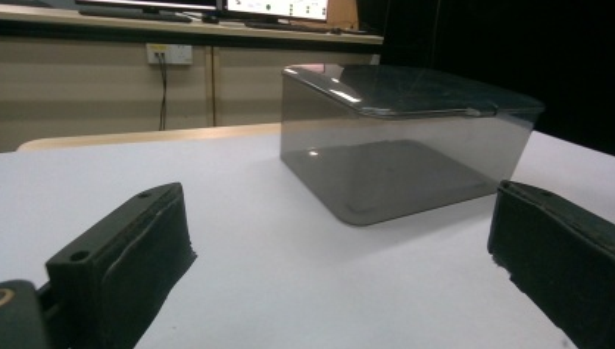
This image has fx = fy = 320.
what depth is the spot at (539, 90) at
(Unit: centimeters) 118.0 cm
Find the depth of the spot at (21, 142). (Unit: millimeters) 1188 mm
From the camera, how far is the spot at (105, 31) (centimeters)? 89.6 cm
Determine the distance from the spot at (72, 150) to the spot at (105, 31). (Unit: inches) 29.2 in
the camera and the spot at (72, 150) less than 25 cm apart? nope
